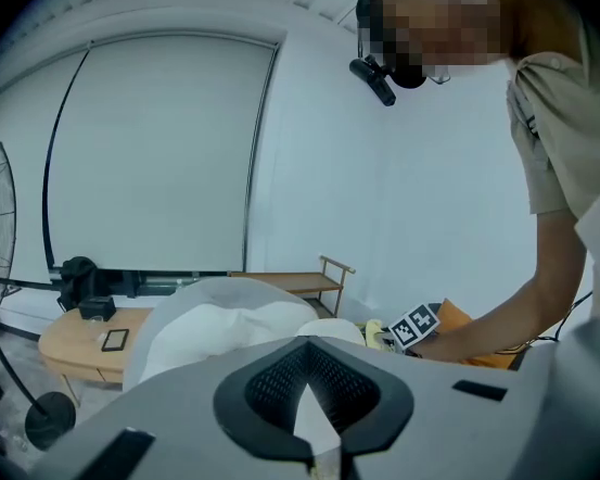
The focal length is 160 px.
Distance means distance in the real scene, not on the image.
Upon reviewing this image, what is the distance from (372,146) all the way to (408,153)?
31.2 cm

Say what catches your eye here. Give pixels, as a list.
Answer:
- low wooden table [72,350]

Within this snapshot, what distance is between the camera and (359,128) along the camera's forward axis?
1.189 m

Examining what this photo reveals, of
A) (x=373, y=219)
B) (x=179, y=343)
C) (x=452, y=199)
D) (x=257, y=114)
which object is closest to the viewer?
(x=179, y=343)

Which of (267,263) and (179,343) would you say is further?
(267,263)

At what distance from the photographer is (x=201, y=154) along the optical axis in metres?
0.941

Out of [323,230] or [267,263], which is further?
[323,230]

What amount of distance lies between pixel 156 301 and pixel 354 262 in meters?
1.543

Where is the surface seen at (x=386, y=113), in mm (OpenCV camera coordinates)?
(805, -1217, 1242)

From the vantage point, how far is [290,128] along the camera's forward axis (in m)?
0.995

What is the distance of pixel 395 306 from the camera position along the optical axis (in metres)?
1.141

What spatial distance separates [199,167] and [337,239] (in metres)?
1.111

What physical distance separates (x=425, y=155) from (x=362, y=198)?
595 millimetres

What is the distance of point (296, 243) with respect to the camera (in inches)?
44.55

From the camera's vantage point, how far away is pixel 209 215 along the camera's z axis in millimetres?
1025

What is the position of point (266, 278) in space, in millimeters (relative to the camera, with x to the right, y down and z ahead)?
(-211, 239, 992)

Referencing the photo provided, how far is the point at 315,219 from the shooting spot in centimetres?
115.9

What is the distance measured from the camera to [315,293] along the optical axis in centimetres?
122.1
